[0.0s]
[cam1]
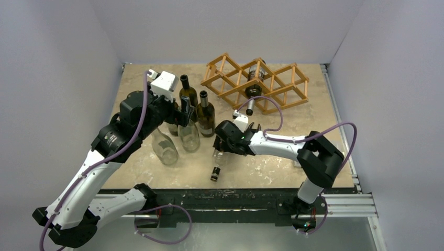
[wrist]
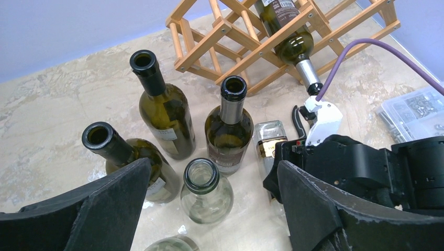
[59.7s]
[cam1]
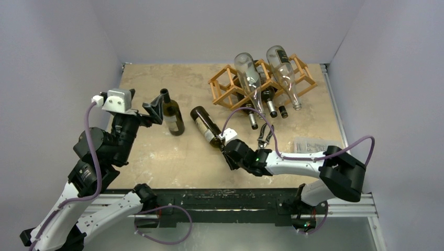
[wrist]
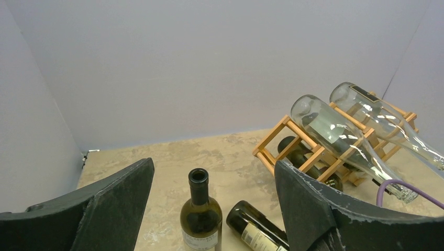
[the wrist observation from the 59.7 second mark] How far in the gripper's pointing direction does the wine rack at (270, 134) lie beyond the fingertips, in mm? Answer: 273 millimeters
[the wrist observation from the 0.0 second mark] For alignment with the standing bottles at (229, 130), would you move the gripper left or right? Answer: right
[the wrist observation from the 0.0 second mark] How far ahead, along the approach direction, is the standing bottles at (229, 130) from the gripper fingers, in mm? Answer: 122 millimeters
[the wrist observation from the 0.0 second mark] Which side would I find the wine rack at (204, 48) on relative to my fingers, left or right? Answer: left
